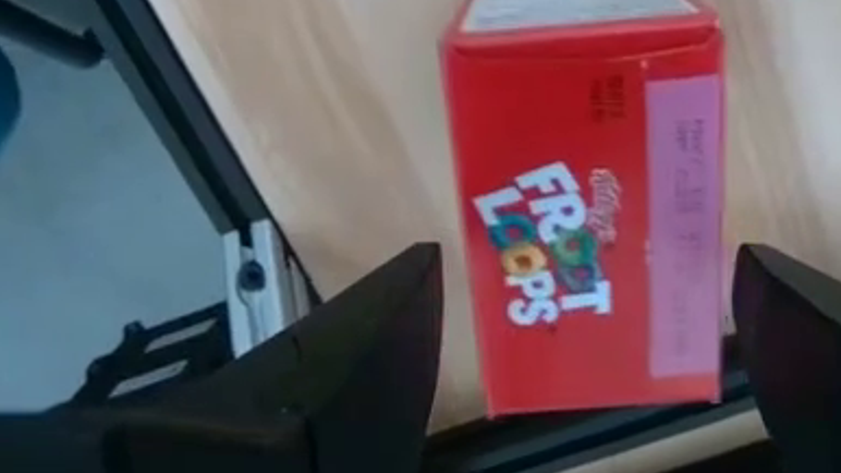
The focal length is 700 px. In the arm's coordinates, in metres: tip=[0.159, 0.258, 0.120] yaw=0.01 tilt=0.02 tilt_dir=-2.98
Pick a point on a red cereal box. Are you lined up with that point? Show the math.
Red cereal box: at (582, 184)
Spot straight below the gripper: (589, 253)
Gap right in the picture ~ -0.002 m
Gap up in the picture ~ 0.013 m
Picture right, in the arm's axes = (cos(yaw), sin(yaw)) = (cos(0.01), sin(0.01)) = (1.000, 0.010)
Picture up, in the arm's axes = (-sin(yaw), cos(yaw)) = (-0.010, 1.000)
Move = gap right * picture right + gap up * picture up = -0.002 * (1.000, 0.010) + 0.013 * (-0.010, 1.000) = (-0.002, 0.013) m
Goal = tip + move = (0.159, 0.258) + (-0.002, 0.013) = (0.157, 0.271) m
Distance to move = sqrt((-0.002)**2 + 0.013**2) = 0.013 m
Lined up (within 0.02 m)? 0.013 < 0.02, so yes
